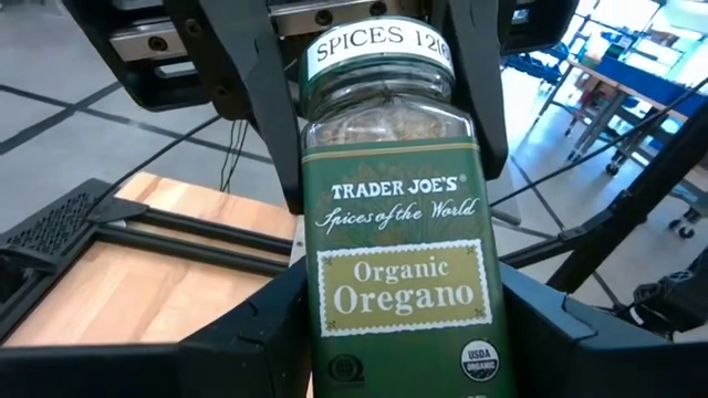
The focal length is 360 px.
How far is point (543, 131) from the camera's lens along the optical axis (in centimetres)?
462.0

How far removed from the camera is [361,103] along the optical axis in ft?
0.289

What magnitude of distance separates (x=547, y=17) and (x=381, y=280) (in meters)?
0.153

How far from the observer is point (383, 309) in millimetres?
74

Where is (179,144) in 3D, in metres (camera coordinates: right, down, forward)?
(-1.103, -0.364, 2.221)

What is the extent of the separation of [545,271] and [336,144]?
255.6cm

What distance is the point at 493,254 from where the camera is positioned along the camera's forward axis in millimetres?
77

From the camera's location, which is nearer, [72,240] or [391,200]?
[391,200]

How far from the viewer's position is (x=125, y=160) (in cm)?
195.2

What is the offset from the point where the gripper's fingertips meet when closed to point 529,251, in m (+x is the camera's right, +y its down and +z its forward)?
(0.253, 0.055, 0.434)

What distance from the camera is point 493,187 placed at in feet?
2.854

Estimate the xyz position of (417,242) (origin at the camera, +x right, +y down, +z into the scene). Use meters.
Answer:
(0.013, 0.008, 0.076)

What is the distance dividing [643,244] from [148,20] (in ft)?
12.353

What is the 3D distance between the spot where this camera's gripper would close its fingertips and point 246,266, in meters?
0.481

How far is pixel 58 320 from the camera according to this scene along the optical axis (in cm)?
41.4

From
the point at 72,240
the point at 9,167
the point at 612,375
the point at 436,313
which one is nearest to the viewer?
the point at 612,375

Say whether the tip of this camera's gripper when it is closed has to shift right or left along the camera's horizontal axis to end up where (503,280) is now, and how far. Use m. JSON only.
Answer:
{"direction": "right", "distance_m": 0.024}

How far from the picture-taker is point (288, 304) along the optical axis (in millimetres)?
73

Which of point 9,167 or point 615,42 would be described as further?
point 615,42

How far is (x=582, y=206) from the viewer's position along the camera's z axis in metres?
3.237

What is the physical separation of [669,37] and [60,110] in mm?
5490

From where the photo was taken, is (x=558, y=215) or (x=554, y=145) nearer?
(x=558, y=215)

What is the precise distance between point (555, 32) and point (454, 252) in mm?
140

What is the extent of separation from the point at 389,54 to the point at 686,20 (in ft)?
17.913

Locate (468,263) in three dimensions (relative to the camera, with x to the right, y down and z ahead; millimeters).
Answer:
(24, 13, 76)

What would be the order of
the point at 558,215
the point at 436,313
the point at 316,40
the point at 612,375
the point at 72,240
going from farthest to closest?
the point at 558,215 → the point at 72,240 → the point at 316,40 → the point at 436,313 → the point at 612,375

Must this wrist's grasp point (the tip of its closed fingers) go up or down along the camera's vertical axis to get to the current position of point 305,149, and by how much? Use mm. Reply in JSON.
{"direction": "up", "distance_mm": 32}
